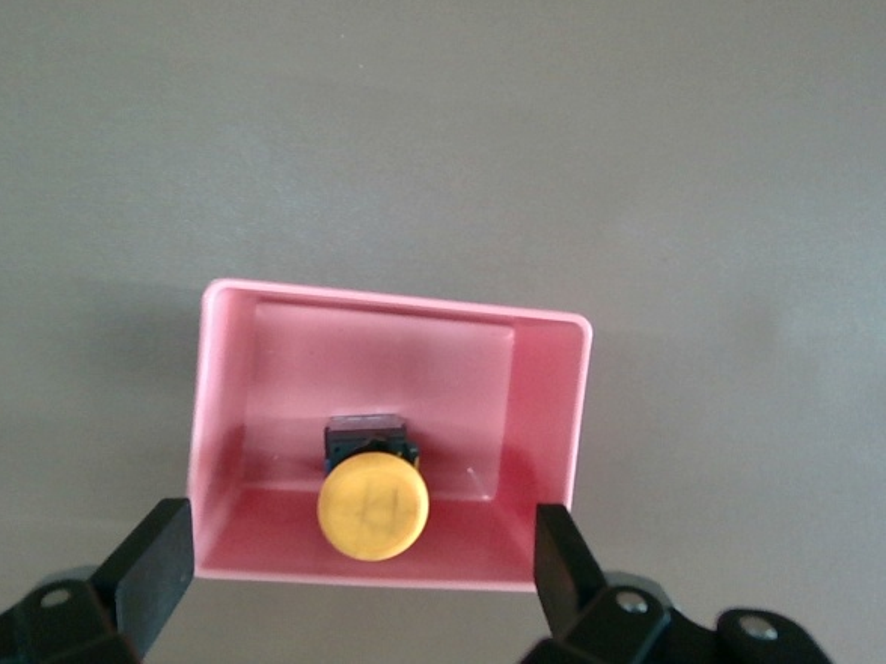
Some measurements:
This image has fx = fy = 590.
Which side of the fingers is the pink bin near <485, 378> on, and how far over?
A) 5 cm right B) 5 cm left
A
How far does the arm still need to advance before the fingertips are even with the yellow button near <375, 502>?
A) 6 cm B) 4 cm C) 10 cm D) 17 cm
B
Let me know the depth of the pink bin near <485, 378>.
A) 29 cm B) 43 cm C) 20 cm
A
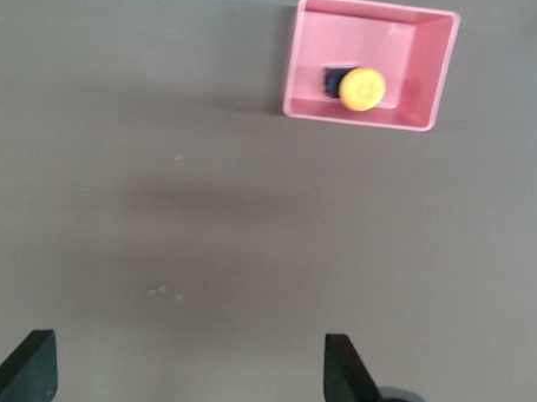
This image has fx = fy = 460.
Which side of the fingers is the yellow button near <361, 87> on, and how far over?
A) 14 cm right B) 14 cm left
A
How far does the arm still need to advance before the fingertips are even with the pink bin near <406, 41>?
A) 33 cm B) 160 cm C) 350 cm D) 73 cm
A
Let me know the depth of the yellow button near <361, 87>.
A) 41 cm B) 89 cm C) 19 cm D) 193 cm
A
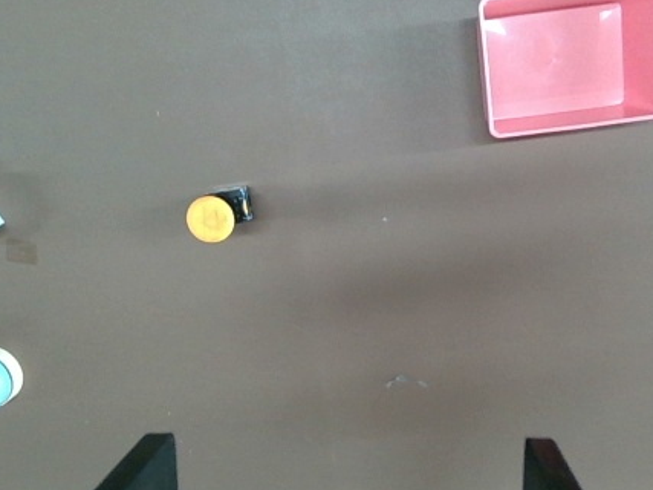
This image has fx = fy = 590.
Which side of the fingers is the yellow button near <210, 215> on, and how far over?
A) 14 cm right B) 14 cm left
B
How far does the arm still need to advance before the fingertips are even with the yellow button near <210, 215>?
A) 51 cm B) 33 cm
B
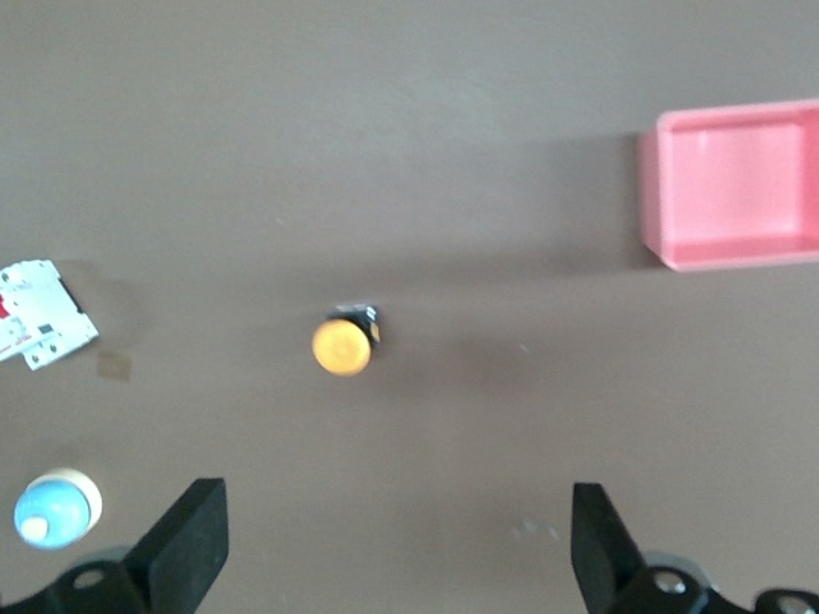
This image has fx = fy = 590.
Which side of the fingers is the pink bin near <755, 183> on, and how far over?
A) 27 cm right B) 27 cm left
A
How far does the arm still need to advance before the fingertips are even with the yellow button near <341, 345>?
A) 26 cm B) 18 cm
A
